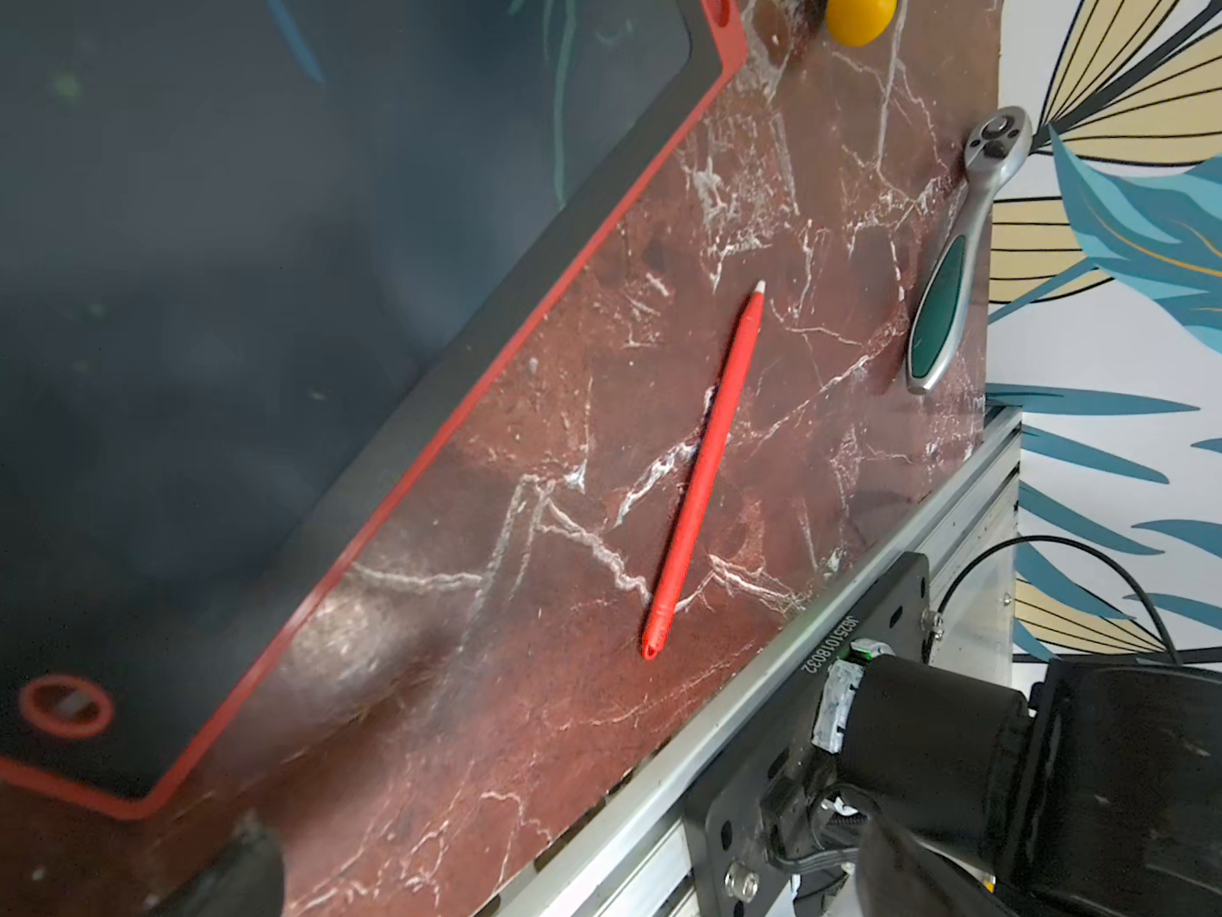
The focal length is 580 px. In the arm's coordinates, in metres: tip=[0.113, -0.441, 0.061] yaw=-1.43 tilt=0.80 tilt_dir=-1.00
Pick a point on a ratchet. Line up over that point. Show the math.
Ratchet: pixel (961, 259)
Going straight down, the gripper lands at: (426, 731)
Offset right in the picture: about 0.274 m
Offset up in the picture: about 0.130 m
Picture right, in the arm's axes = (cos(yaw), sin(yaw)) = (cos(-1.43), sin(-1.43)) = (0.140, -0.990)
Picture up, in the arm's axes = (-sin(yaw), cos(yaw)) = (0.990, 0.140)
Move = offset right * picture right + offset up * picture up = 0.274 * (0.140, -0.990) + 0.130 * (0.990, 0.140) = (0.167, -0.253) m
New position = tip + move = (0.113, -0.441) + (0.167, -0.253) = (0.280, -0.694) m
Length of the move = sqrt(0.167^2 + (-0.253)^2) = 0.303 m
Lined up already (within 0.02 m)? 0.303 >= 0.02, so no
